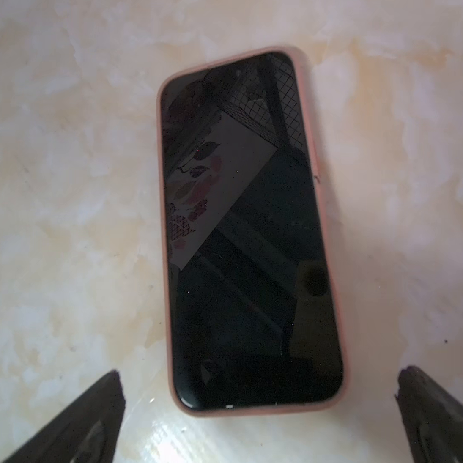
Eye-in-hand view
Give the fingertip-relative position of the phone seen at column 251, row 304, gripper frame. Give it in cm. Roughly is fine.
Left by 1 cm / up by 1 cm / forward by 3 cm.
